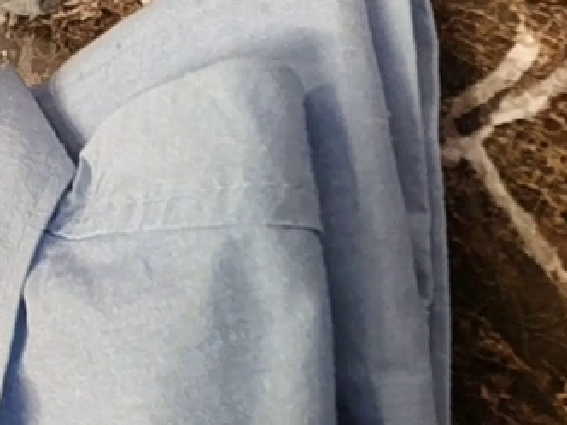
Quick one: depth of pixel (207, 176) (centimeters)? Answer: 9.1
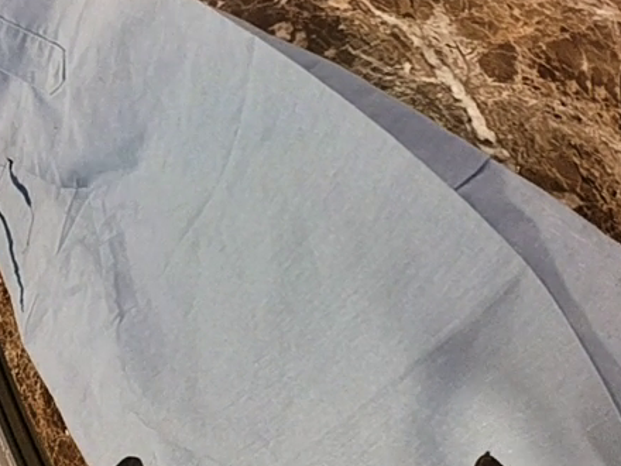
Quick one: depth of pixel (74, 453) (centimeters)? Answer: 27.8
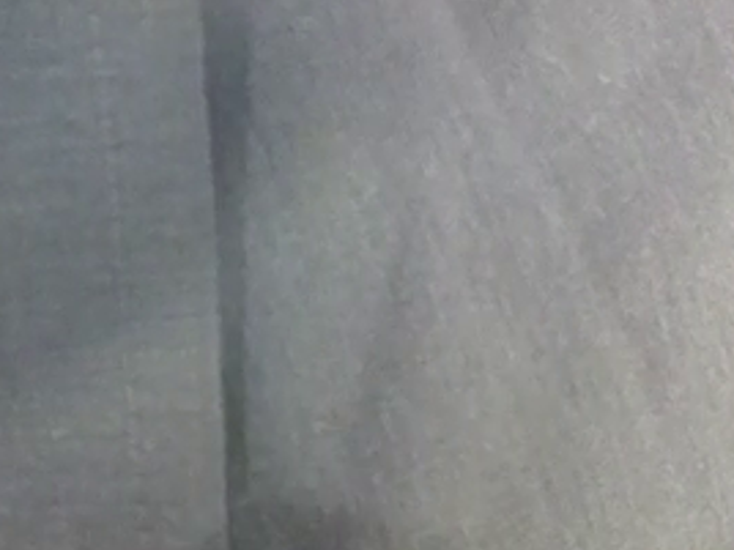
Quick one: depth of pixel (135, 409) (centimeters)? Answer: 8.3
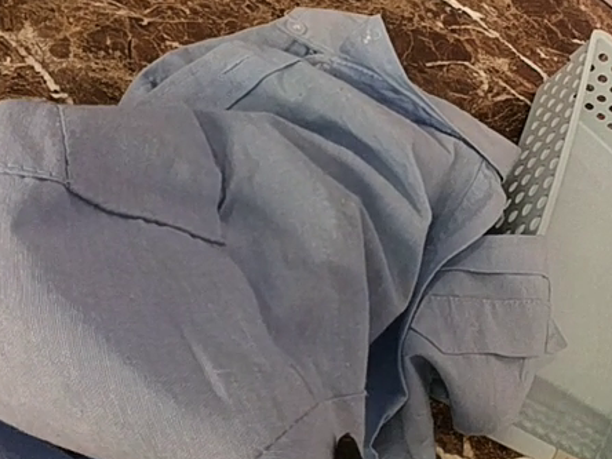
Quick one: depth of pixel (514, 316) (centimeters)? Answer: 21.3
